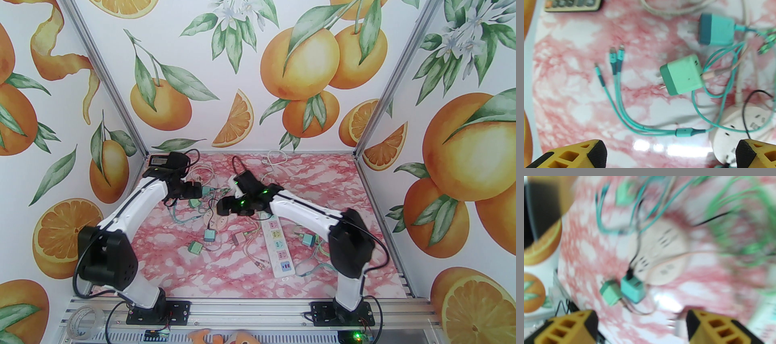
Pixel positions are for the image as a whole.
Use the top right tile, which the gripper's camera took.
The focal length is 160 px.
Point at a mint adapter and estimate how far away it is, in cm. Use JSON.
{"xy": [683, 75], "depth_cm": 19.1}
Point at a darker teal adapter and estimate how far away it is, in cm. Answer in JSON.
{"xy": [716, 28], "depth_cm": 19.0}
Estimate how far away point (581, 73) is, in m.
0.227
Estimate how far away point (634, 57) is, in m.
0.223
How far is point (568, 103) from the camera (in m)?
0.231
